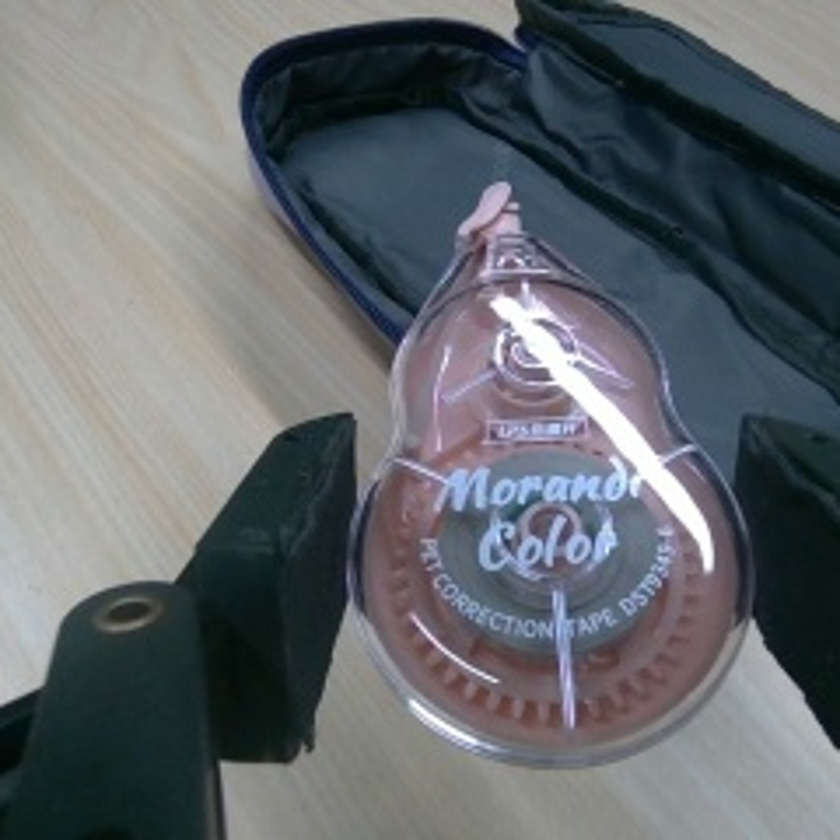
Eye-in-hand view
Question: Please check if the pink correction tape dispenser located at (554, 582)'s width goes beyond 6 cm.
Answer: No.

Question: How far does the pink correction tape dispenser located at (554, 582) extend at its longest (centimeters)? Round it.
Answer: 6 cm.

